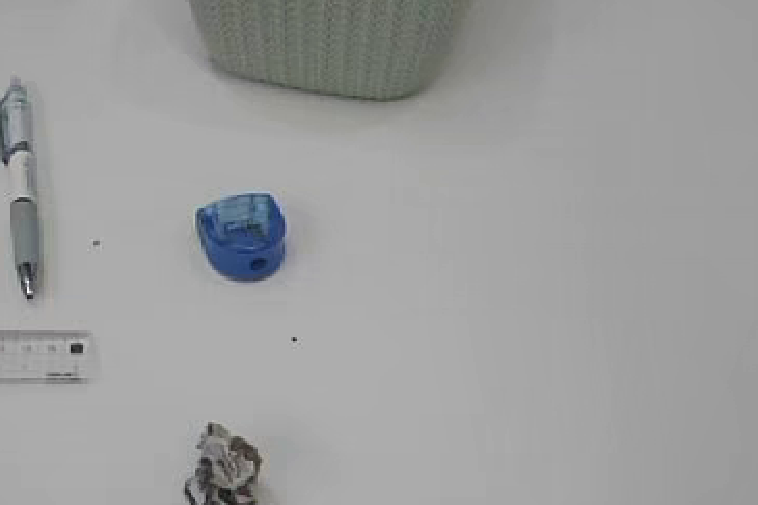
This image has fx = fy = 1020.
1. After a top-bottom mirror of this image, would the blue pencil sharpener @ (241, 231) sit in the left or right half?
Left.
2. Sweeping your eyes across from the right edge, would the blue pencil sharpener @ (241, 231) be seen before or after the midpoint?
After.
